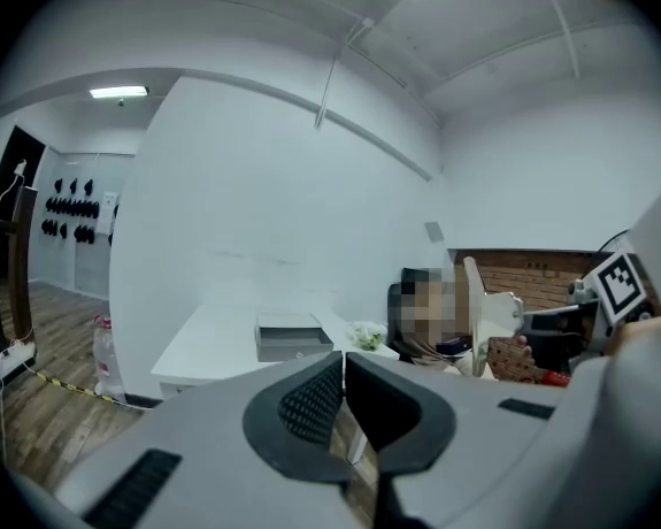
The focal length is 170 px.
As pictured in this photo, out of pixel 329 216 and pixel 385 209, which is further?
pixel 385 209

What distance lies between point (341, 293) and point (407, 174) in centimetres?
128.3

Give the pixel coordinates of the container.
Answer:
(291, 342)

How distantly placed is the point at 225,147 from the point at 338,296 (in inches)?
46.41

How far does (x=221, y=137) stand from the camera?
0.808 metres

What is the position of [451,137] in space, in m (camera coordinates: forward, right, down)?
(1.531, 1.416, -1.548)

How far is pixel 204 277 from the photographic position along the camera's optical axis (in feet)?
2.757

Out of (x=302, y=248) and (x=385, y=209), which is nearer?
(x=302, y=248)

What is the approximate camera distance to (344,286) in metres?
1.215

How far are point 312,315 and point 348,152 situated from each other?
117.0 cm

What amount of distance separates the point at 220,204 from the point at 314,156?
2.176 ft

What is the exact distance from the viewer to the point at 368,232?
1282mm

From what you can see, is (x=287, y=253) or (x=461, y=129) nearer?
(x=287, y=253)

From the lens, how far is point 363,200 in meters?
1.252

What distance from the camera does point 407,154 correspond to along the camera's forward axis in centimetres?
138.5

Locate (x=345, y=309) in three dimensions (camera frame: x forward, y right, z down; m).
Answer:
(1.231, 0.106, 0.331)

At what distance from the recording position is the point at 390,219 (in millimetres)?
1379

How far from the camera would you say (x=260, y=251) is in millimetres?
966
